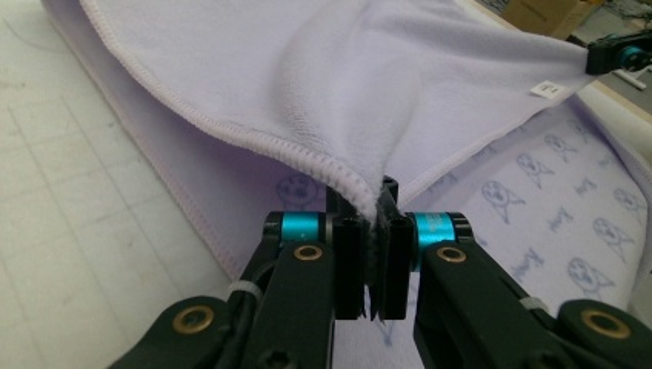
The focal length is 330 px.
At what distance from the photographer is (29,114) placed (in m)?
0.147

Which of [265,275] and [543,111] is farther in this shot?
[543,111]

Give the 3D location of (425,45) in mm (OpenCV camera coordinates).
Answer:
(84, -118, 282)

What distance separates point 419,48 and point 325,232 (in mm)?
242

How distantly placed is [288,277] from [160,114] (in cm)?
14.0

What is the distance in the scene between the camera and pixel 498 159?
0.231 meters

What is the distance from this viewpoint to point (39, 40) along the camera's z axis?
0.175m

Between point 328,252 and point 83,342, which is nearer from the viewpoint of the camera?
point 328,252

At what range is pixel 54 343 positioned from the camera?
10.0cm

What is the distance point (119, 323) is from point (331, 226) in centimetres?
8.2

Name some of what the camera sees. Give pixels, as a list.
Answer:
- stitched hem (306, 154)

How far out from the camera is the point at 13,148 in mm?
135

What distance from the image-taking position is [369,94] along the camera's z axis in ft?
0.658

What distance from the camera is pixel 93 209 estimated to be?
0.422ft

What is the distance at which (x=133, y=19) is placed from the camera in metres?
0.179

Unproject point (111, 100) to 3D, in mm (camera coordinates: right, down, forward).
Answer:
(-106, -42, 164)

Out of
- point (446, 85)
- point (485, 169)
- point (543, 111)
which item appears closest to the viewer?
point (485, 169)

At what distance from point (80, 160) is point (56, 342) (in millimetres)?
73
